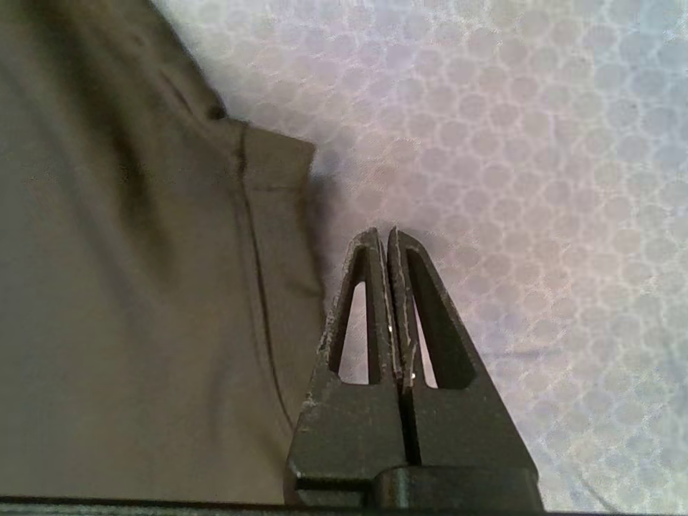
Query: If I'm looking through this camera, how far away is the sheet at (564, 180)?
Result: 12.6cm
